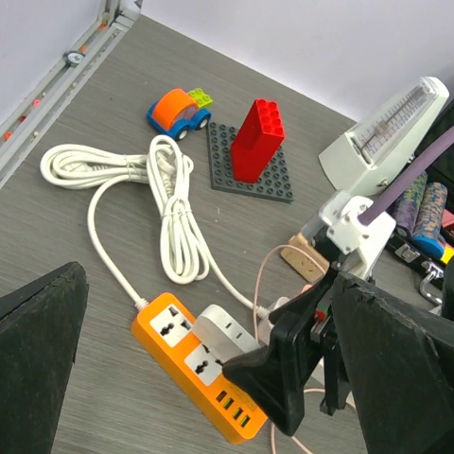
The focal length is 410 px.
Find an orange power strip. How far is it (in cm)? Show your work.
Pixel: (164, 322)
Endpoints: (147, 307), (257, 430)
Span in pixels = sqrt((257 - 147)**2 + (430 - 307)**2) = 165 px
Actual span ~ 15.6 cm
Depth = focal length * actual span / span in pixels = 410 * 15.6 / 165 = 38.8 cm
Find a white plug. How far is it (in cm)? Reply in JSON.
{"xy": [219, 331], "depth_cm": 36.0}
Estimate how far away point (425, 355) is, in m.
0.083
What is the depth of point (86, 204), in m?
0.482
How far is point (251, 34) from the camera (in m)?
0.757
